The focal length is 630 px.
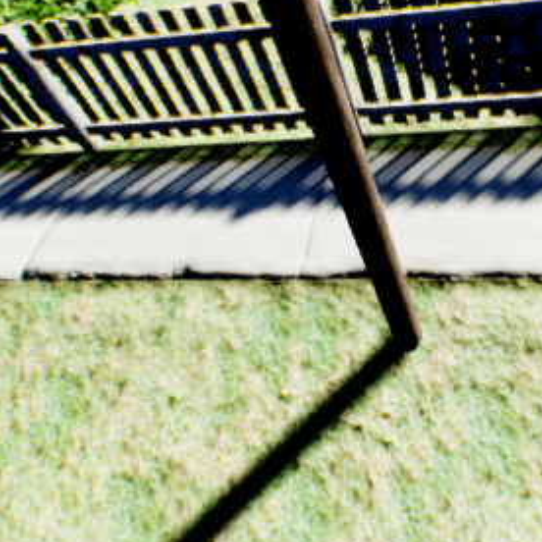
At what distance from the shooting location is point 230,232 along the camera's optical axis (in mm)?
4830

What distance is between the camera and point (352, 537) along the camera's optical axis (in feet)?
10.7

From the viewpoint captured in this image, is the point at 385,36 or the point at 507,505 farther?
the point at 385,36

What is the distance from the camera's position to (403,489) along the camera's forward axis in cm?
329

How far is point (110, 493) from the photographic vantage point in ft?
12.9

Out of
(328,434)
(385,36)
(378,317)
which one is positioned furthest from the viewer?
(385,36)

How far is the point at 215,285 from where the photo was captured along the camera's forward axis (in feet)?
15.0

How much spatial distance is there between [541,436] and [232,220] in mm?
2715

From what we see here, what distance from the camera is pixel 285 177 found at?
16.3 ft

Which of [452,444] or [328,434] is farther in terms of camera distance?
[328,434]

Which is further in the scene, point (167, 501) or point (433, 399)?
point (167, 501)

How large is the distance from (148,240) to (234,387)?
157 cm

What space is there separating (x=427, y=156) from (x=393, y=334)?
5.42 ft

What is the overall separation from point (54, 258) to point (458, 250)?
3.12 meters

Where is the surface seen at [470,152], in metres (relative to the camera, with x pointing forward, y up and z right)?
(4.47, 0.90, 1.51)

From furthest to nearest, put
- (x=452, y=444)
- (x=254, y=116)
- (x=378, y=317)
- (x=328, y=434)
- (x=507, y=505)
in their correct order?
(x=254, y=116) → (x=378, y=317) → (x=328, y=434) → (x=452, y=444) → (x=507, y=505)

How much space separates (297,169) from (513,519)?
117 inches

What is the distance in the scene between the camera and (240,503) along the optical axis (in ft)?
11.8

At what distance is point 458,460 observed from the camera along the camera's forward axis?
3264 mm

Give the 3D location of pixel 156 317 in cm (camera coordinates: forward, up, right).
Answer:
(458, -28, -71)

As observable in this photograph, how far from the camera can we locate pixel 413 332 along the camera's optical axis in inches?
142

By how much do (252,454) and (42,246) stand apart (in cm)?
268

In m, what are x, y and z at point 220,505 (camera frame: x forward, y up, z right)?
(3.64, -1.23, -0.21)
